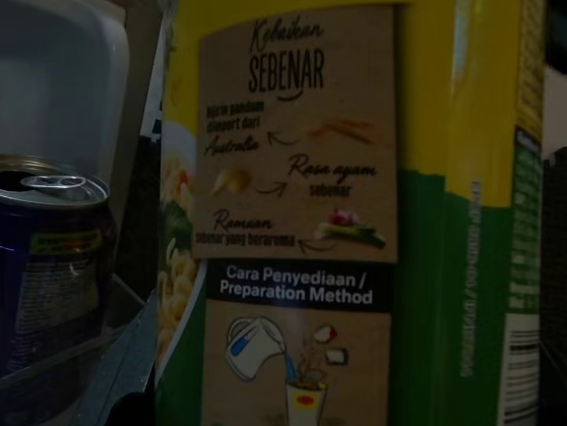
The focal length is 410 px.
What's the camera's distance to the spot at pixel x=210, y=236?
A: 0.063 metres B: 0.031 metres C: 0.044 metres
A: 0.063 metres
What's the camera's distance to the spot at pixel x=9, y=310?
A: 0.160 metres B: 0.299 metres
A: 0.160 metres
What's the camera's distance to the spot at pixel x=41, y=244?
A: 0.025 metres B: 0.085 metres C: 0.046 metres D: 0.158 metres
D: 0.158 metres
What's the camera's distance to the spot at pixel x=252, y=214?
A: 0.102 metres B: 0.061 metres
B: 0.061 metres
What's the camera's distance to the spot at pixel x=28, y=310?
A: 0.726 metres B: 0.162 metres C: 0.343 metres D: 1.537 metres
B: 0.162 metres
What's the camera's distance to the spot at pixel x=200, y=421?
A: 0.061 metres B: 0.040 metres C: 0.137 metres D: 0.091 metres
A: 0.061 metres
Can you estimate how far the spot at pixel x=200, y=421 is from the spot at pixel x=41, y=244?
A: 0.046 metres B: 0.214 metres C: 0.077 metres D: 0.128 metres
D: 0.128 metres
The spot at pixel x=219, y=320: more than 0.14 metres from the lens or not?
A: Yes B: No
B: No
